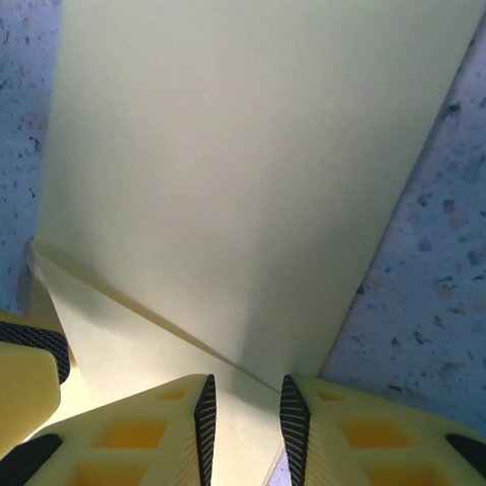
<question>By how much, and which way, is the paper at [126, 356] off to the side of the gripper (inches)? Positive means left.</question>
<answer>+1.4</answer>
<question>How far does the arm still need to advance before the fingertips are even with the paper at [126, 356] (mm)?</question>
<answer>22</answer>
